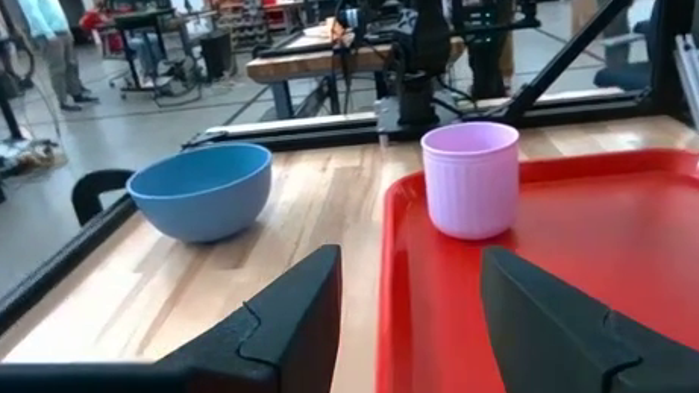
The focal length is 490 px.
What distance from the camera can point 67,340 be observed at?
16.19 inches

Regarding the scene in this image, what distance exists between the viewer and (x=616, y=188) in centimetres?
50.1

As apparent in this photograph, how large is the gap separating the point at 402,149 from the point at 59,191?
3281mm

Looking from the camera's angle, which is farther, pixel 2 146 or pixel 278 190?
pixel 2 146

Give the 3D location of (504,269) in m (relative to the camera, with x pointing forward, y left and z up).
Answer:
(0.092, -0.029, -0.014)

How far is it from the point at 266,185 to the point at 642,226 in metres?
0.372

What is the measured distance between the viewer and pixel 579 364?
66mm

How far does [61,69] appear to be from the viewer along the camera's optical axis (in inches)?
179.36

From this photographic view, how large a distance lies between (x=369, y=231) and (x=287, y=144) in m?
0.326

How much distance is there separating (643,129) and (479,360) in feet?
1.658

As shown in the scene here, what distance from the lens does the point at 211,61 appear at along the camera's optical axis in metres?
5.021

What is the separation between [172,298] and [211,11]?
501.5 cm

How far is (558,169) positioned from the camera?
0.535m

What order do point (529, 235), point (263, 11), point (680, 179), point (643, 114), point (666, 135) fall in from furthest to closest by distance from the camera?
point (263, 11)
point (643, 114)
point (666, 135)
point (680, 179)
point (529, 235)

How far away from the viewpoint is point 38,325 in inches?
17.24

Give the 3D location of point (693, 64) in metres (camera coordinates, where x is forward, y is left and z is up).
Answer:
(0.626, -0.461, 0.177)

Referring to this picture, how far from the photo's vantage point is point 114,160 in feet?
11.363

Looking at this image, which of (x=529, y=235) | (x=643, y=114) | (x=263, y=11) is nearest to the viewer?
(x=529, y=235)

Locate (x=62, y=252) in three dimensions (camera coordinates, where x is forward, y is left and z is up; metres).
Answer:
(0.527, 0.299, -0.059)

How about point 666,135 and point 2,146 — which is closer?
point 666,135

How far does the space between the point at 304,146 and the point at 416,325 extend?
47.6cm

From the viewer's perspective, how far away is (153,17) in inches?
189.78

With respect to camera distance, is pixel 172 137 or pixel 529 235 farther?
pixel 172 137
